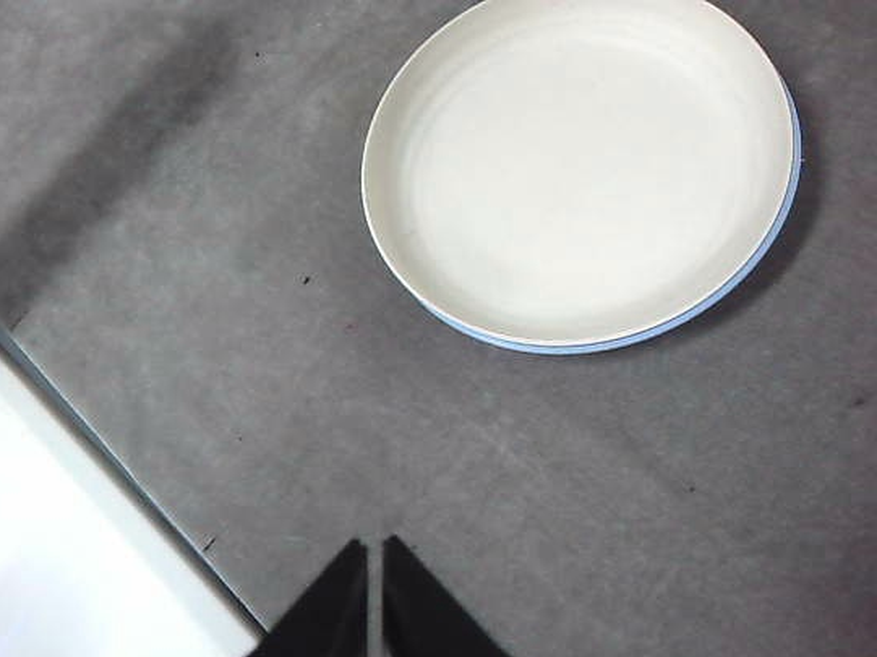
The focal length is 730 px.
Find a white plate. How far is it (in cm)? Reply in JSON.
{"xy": [579, 163], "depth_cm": 38.0}
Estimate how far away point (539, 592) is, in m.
0.33
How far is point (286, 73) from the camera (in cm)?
47.8
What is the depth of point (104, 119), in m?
0.52
